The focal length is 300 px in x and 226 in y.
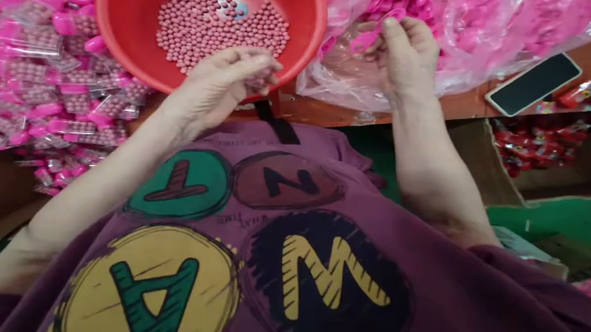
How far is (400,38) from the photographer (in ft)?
1.02

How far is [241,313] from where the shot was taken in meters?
0.14

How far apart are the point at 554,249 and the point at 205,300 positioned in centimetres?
231.2

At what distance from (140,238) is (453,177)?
1.046 feet

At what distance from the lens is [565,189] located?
3.847 feet

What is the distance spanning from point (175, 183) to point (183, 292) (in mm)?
90

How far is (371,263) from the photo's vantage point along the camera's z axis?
0.20 meters

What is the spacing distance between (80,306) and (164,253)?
0.139 ft

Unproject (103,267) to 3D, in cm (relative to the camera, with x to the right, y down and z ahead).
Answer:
(-9.7, 6.6, 15.6)

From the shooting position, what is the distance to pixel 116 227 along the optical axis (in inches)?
7.07

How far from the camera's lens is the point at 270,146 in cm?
29.4

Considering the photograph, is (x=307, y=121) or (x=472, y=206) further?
(x=307, y=121)

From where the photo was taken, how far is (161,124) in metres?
0.27

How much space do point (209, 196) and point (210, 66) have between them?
179 millimetres

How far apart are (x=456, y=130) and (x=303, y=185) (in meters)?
0.66

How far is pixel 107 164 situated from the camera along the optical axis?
27.4 centimetres

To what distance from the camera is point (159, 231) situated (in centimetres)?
18.0

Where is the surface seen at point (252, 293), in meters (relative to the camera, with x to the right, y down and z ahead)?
(-0.021, 0.076, 0.153)

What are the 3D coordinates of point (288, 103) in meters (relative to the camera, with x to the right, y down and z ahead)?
(-0.013, -0.161, 0.553)
